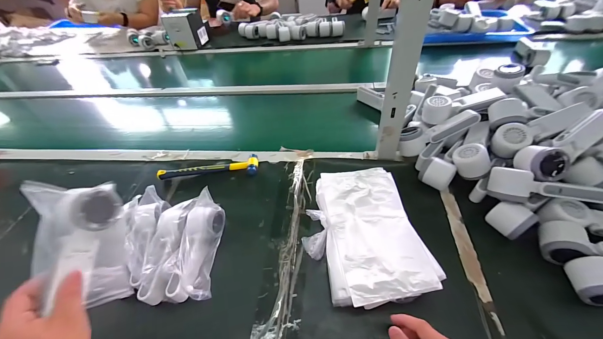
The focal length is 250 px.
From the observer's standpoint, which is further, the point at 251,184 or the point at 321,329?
the point at 251,184

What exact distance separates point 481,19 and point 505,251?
0.92 metres

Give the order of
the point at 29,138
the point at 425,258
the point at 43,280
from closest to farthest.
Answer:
1. the point at 43,280
2. the point at 425,258
3. the point at 29,138

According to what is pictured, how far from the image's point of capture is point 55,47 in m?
1.43

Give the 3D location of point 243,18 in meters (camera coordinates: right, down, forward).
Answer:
(-0.293, -0.769, 1.289)

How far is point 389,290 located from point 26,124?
2.25 meters

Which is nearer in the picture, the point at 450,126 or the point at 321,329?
the point at 321,329

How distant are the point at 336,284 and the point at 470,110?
1.491 ft

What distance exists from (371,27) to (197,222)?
3.277 feet

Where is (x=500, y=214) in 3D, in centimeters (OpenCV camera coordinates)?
(35.8, 8.1, 45.4)

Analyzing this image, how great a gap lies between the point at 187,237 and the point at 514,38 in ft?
4.21

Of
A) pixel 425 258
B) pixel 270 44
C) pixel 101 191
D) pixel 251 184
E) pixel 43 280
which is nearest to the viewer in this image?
pixel 43 280

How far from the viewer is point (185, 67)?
1.27 metres

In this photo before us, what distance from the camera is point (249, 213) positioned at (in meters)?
0.54

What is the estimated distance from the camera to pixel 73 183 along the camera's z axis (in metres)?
0.68

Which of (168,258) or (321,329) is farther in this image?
(168,258)

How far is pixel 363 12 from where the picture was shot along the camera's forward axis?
1.23 metres

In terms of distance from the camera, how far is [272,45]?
117.9 cm

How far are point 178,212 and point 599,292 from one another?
684 millimetres

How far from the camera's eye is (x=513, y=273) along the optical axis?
0.42 metres

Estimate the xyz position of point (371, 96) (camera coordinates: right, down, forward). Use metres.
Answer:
(0.207, -0.216, 0.752)

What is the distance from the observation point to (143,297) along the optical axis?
0.41m

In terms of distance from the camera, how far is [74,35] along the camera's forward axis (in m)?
1.48
